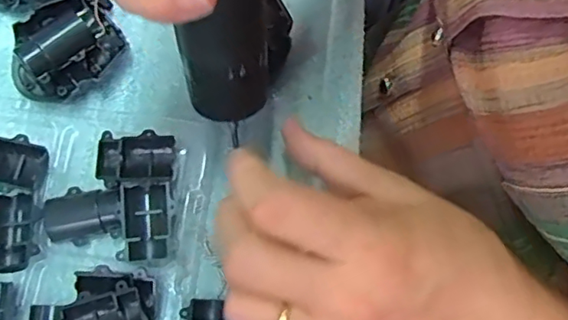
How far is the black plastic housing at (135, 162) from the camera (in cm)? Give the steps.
Edge pixels: (97, 157), (175, 157)
True span ≈ 4.0 cm
Span in pixels = 175 - 97 = 78 px
Focal length ≈ 550 px
Distance = focal length · true span / span in pixels = 550 · 4.0 / 78 = 28.2 cm
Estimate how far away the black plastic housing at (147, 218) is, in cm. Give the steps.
Edge pixels: (140, 185), (145, 259)
True span ≈ 3.7 cm
Span in pixels = √((145 - 140)² + (259 - 185)²) = 74 px
Distance = focal length · true span / span in pixels = 550 · 3.7 / 74 = 27.5 cm
